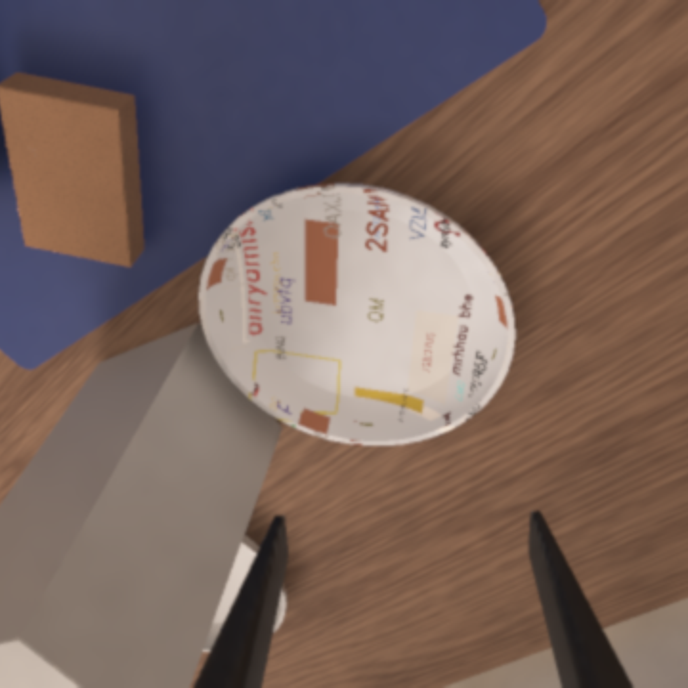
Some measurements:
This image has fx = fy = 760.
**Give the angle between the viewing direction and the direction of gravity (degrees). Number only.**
39

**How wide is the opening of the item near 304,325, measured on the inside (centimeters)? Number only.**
16.1

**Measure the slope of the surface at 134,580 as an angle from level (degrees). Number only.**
90

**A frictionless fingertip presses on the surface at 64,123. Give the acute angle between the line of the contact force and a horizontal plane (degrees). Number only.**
90

